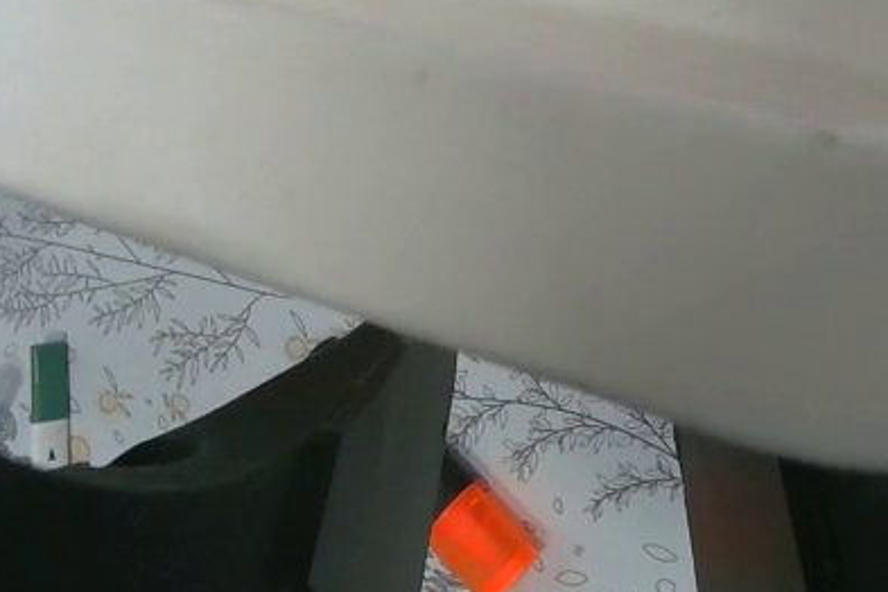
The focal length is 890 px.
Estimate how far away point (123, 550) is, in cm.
4.7
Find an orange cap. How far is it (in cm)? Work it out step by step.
Pixel: (484, 543)
Opposite edges: (448, 508), (517, 577)
Size in pixels = sqrt((517 - 448)**2 + (577 - 508)**2) = 98 px
True size ~ 3.1 cm
Distance from the camera = focal length * true size / size in pixels = 890 * 3.1 / 98 = 28.2 cm
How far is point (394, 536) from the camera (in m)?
0.10
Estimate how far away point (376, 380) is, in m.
0.09
